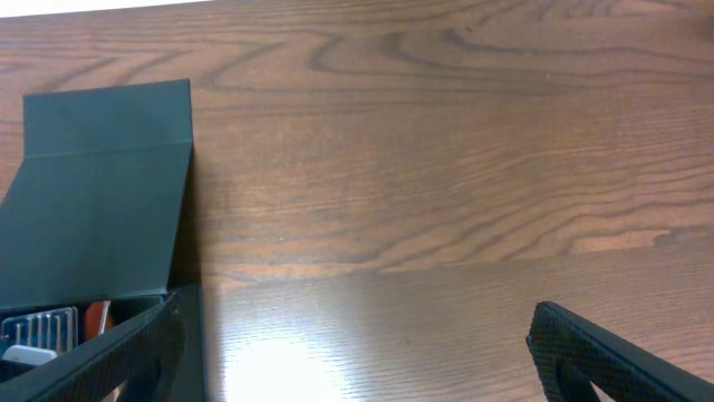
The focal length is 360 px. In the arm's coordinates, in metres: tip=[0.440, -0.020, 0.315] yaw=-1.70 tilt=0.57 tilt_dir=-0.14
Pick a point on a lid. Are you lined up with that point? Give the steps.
Lid: at (90, 208)
Going straight down, the gripper lands at: (353, 269)
Offset right in the image ≈ -0.284 m
Offset up in the image ≈ 0.063 m
Image right, in the arm's axes = (cos(yaw), sin(yaw)) = (cos(-1.70), sin(-1.70)) = (-0.129, -0.992)
Image up, in the arm's axes = (-sin(yaw), cos(yaw)) = (0.992, -0.129)
Move = offset right × image right + offset up × image up = -0.284 × (-0.129, -0.992) + 0.063 × (0.992, -0.129) = (0.099, 0.274) m
Target = tip + move = (0.440, -0.020) + (0.099, 0.274) = (0.539, 0.254) m
Distance to move = √(0.099² + 0.274²) = 0.291 m
Lined up (within 0.02 m)? 0.291 ≥ 0.02, so no
